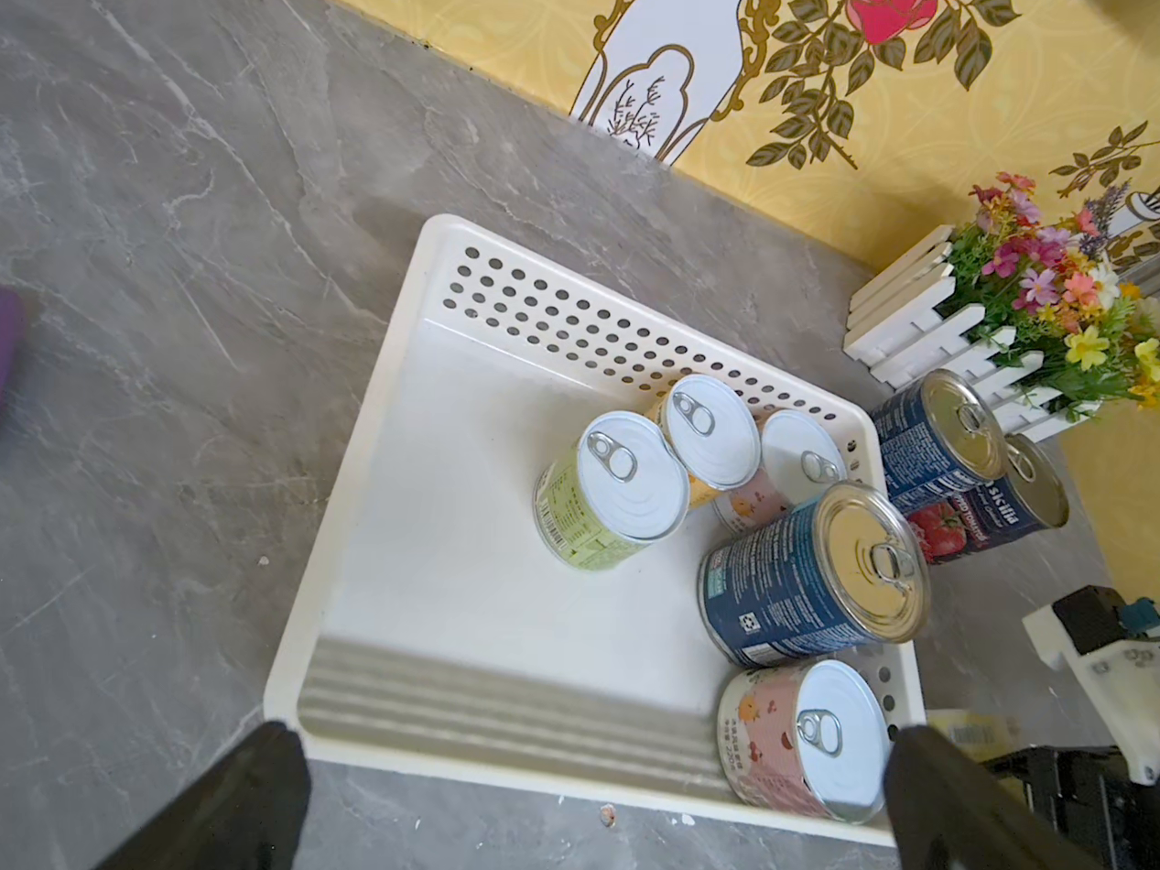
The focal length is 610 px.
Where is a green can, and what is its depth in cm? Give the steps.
Pixel: (614, 494)
Edges: (539, 532), (671, 452)
Apparent span = sqrt((671 - 539)^2 + (532 - 452)^2) = 154 px
True span ≈ 9.2 cm
Depth = focal length * true span / apparent span = 610 * 9.2 / 154 = 36.4 cm
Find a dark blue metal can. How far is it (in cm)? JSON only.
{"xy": [938, 429], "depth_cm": 43.9}
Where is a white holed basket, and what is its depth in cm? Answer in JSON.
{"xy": [468, 662], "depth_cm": 32.9}
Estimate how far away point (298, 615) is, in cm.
22.9
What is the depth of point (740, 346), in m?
0.557
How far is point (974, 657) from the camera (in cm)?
52.1
